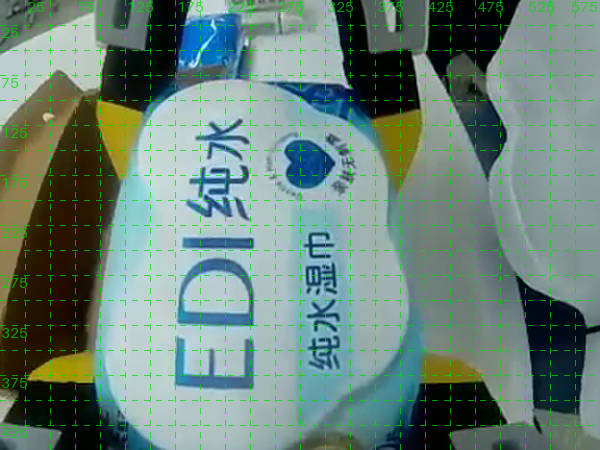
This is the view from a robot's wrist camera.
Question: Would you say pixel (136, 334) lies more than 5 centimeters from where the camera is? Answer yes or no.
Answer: yes

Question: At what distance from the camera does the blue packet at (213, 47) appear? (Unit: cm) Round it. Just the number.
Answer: 33

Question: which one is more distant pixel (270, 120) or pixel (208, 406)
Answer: pixel (270, 120)

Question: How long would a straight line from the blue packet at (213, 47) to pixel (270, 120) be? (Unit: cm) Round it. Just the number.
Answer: 31

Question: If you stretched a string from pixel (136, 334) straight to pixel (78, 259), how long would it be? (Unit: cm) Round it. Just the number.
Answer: 26

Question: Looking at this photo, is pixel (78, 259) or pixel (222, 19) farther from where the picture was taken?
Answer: pixel (222, 19)

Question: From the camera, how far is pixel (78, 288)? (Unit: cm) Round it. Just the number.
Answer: 26

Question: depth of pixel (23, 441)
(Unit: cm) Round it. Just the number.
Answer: 4

